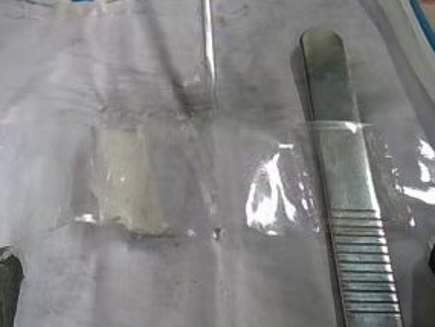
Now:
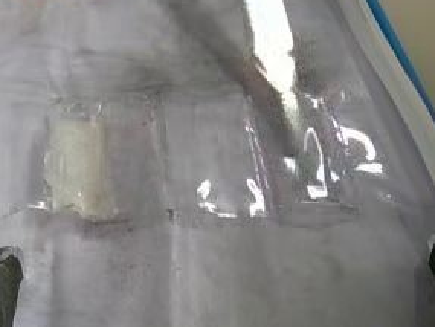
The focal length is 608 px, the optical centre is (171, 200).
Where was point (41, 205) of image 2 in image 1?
[88, 218]
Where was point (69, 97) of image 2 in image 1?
[115, 107]
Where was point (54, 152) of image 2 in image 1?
[99, 163]
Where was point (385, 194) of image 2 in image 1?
out of view
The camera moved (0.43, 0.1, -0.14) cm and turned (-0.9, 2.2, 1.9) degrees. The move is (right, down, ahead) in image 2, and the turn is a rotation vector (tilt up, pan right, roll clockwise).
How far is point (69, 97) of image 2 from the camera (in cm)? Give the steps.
In image 1: (115, 107)
Lens distortion: small
Corrected for the turn = (115, 107) rotated by (0.9, -2.2, -1.9) degrees = (88, 99)
Parallax in x = 88 - 69 = 19 px
Pixels from centre = 88 - 171 = -83 px
Depth = (focal length * move right - pixels from centre * move ahead) / parallax = (608 * 0.43 - (-83) * (-0.14)) / 19 = (261.44 - 11.62) / 19 = 249.82 / 19 = 13.1 cm
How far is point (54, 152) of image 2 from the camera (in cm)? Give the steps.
In image 1: (99, 163)
Lens distortion: small
Corrected for the turn = (99, 163) rotated by (0.9, -2.2, -1.9) degrees = (74, 156)
Parallax in x = 74 - 54 = 20 px
Pixels from centre = 74 - 171 = -97 px
Depth = (focal length * move right - pixels from centre * move ahead) / parallax = (608 * 0.43 - (-97) * (-0.14)) / 20 = (261.44 - 13.58) / 20 = 247.86 / 20 = 12.4 cm
